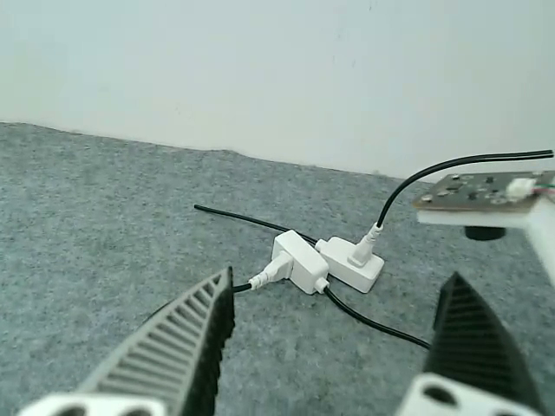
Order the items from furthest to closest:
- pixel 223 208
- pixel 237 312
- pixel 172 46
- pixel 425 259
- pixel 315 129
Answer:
1. pixel 315 129
2. pixel 172 46
3. pixel 223 208
4. pixel 425 259
5. pixel 237 312

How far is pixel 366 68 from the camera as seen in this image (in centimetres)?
41.8

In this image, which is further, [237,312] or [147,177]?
[147,177]

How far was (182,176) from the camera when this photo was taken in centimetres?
43.3

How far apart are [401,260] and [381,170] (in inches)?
6.19

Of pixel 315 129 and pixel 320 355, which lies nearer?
pixel 320 355

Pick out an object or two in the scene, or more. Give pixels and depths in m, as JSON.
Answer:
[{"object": "side plug", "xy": [266, 276], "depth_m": 0.292}, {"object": "top plug", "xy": [364, 250], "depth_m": 0.303}]

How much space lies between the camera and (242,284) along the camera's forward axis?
308 mm

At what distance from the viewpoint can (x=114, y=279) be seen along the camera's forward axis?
1.000 feet

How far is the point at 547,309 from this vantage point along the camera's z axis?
30.5 cm

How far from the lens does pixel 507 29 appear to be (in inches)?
15.17

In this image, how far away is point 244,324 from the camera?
27.7cm

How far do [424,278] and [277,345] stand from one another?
14.0 cm

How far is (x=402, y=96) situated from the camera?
43.2 cm

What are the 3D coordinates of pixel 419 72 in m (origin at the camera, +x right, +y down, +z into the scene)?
(0.152, -0.145, 0.416)

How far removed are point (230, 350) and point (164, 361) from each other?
185 millimetres

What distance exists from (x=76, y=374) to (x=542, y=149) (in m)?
0.510

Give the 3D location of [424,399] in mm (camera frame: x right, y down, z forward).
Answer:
(27, 34, 71)
